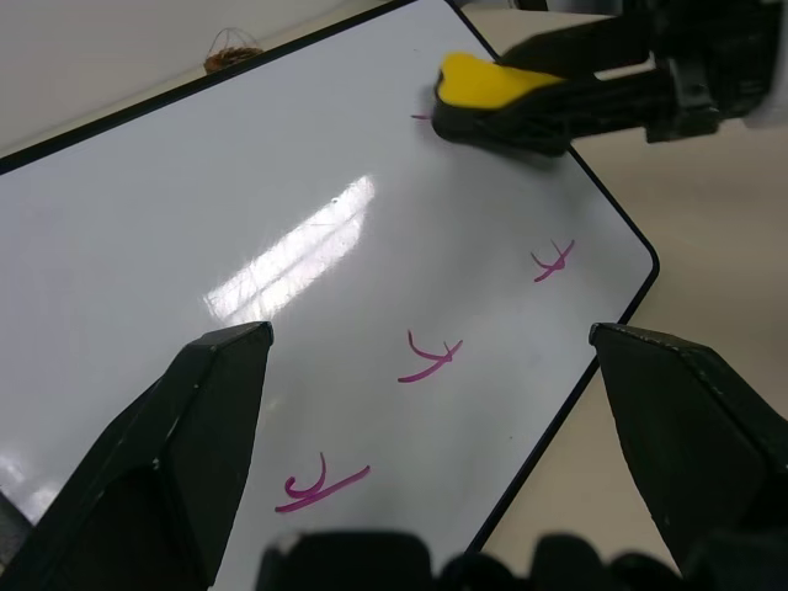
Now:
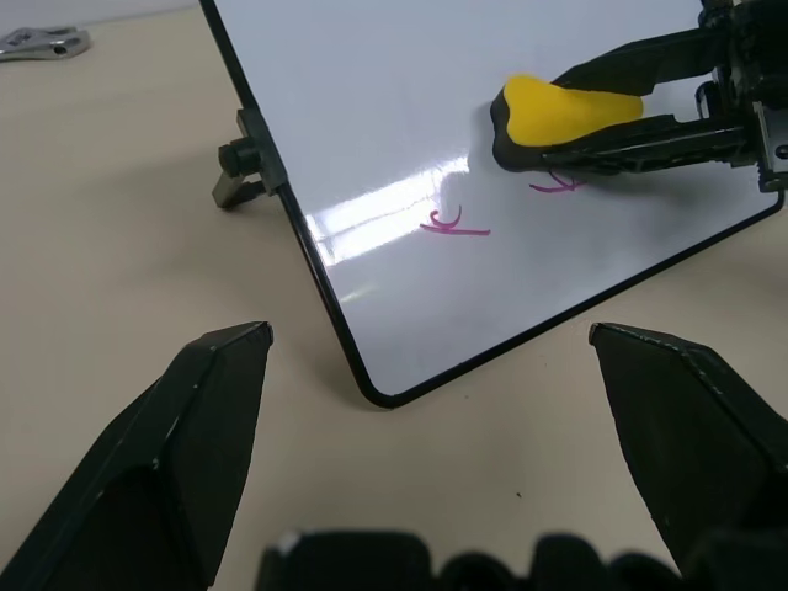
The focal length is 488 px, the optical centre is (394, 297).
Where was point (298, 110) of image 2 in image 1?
[50, 447]
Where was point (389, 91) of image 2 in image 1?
hidden
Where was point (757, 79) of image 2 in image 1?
moved
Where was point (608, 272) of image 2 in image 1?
[519, 438]
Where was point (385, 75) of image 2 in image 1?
[168, 335]
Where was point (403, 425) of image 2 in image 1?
out of view
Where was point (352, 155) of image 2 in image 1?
hidden
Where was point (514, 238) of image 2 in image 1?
[400, 460]
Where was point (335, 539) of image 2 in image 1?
on the gripper
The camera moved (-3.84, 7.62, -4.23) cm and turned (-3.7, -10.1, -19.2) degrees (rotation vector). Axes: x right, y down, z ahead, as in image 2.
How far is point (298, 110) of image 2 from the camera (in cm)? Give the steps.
Same point in image 1: (50, 447)
Lens distortion: small
Corrected for the turn = (50, 447) rotated by (3.7, 10.1, 19.2) degrees = (146, 306)
Shift in y = 306 - 110 = 196 px
Pixels from centre = 306 - 297 = 9 px
Depth = (focal length · move down - pixels from centre · move ahead) / shift = (488 · 7.62 - 9 · (-4.23)) / 196 = (3718.56 - (-38.07)) / 196 = 3756.63 / 196 = 19.2 cm
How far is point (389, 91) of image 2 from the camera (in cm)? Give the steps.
Same point in image 1: hidden, so can't triangulate
Estimated depth ≈ 20.3 cm
